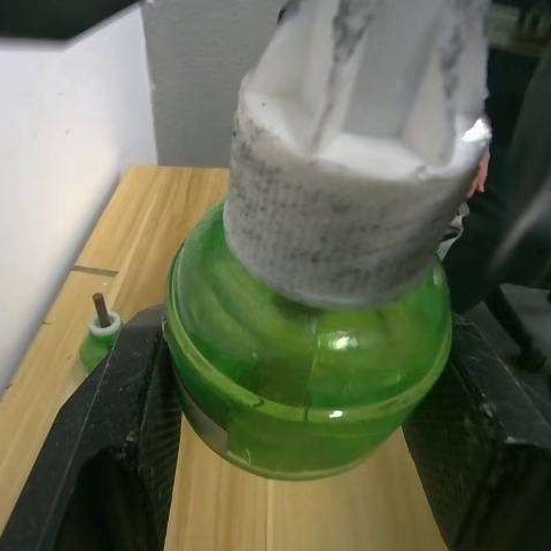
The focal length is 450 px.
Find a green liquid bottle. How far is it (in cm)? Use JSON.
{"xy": [293, 387], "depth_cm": 5.6}
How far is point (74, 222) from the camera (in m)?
0.44
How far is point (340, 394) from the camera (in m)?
0.06
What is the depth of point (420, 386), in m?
0.06
